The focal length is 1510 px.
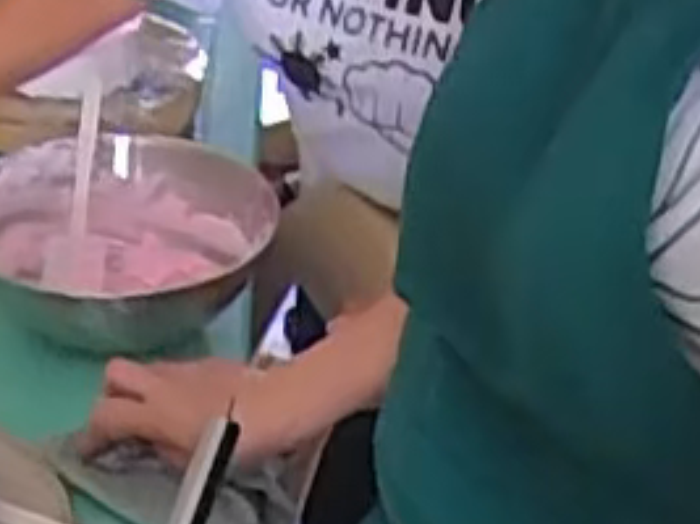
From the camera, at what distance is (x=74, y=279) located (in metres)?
1.154

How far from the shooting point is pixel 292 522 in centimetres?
96.8

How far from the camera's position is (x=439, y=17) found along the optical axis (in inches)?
41.69

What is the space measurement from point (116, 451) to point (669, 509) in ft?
1.618

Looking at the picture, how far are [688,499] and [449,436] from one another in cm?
9.7

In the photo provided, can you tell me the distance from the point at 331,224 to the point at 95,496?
1.282ft

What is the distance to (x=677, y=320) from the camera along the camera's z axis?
20.68 inches

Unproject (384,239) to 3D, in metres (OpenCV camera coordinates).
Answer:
(0.026, -0.018, 1.235)

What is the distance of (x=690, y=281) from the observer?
51.6cm

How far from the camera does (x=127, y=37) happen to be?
132.6 cm

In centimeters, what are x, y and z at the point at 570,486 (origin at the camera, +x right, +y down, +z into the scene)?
(7.8, 8.1, 56.4)

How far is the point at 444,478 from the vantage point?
61.6 centimetres

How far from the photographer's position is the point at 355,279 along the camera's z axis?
4.231 feet

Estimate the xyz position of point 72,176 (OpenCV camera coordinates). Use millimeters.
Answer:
(-223, -69, 1198)

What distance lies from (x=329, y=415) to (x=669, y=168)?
0.440m

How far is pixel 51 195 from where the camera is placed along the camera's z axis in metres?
1.189
